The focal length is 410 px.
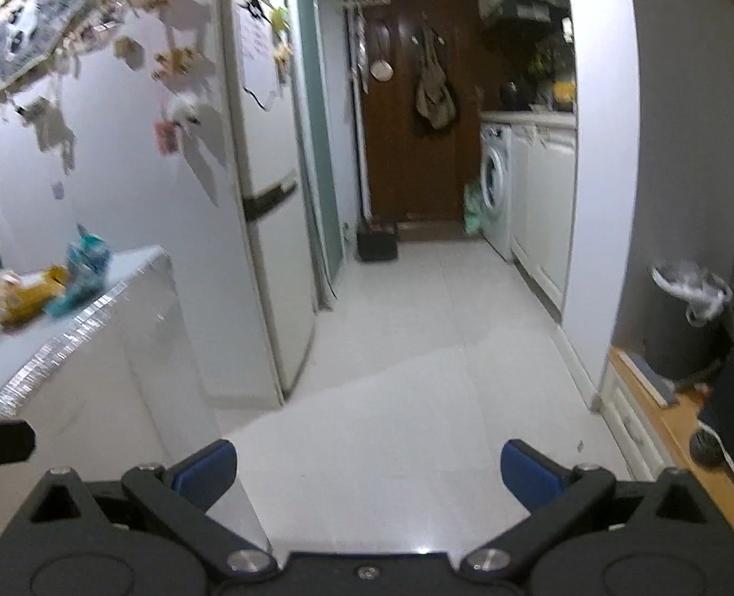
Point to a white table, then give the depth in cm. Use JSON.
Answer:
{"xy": [105, 312], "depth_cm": 39.6}

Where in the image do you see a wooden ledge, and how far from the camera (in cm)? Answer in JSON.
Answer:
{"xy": [677, 419], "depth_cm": 76.8}

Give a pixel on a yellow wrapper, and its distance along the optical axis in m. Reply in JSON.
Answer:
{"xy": [25, 293], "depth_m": 0.368}

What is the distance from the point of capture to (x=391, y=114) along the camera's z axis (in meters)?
2.828

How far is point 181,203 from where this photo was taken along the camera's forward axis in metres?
1.075

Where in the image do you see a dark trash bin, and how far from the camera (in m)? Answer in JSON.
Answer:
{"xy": [688, 323], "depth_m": 0.807}

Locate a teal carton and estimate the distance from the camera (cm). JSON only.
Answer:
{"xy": [83, 274], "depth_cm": 38.0}

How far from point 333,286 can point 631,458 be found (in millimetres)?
1659

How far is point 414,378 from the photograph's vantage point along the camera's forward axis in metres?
1.463

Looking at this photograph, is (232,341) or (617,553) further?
(232,341)

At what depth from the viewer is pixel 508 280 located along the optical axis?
2204 millimetres

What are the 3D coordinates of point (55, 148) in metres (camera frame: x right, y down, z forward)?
(-1.019, -0.529, 0.997)

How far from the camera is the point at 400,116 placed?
283.5 centimetres

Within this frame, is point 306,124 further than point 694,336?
Yes

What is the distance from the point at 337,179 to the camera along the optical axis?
270.8 centimetres

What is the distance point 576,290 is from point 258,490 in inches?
50.10

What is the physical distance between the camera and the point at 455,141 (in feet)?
9.486

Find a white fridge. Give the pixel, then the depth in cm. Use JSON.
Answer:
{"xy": [264, 192], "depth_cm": 119.7}

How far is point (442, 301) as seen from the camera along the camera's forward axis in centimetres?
203.0

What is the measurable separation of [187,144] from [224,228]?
26.9cm

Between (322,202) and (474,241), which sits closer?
(322,202)

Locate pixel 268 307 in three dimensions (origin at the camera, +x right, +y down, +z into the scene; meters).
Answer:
(-0.307, 0.025, 1.255)

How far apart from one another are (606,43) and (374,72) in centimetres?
212.9
